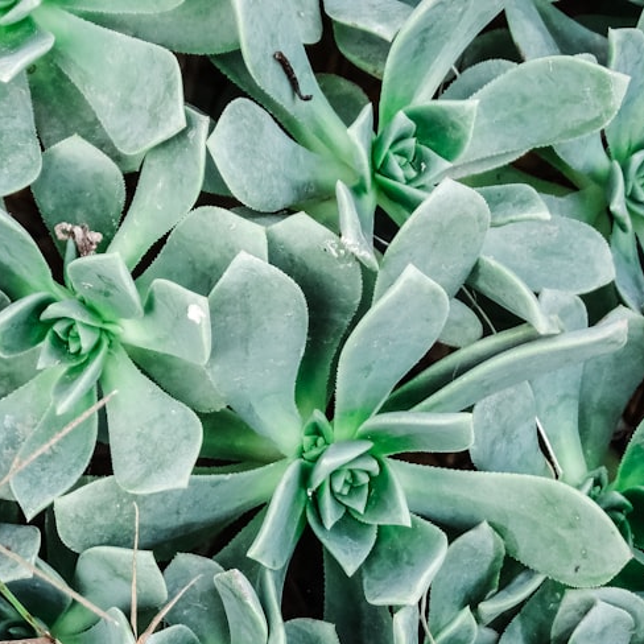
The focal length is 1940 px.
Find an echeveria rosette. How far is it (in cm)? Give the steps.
Pixel: (367, 416)
Opposite edges: (54, 507), (624, 337)
Size in pixels = sqrt((624 - 54)^2 + (507 - 337)^2) = 595 px
True size ≈ 14.5 cm
Depth = focal length * true size / size in pixels = 1940 * 14.5 / 595 = 47.3 cm
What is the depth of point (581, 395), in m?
0.521
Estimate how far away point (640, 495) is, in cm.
50.6
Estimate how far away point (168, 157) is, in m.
0.479
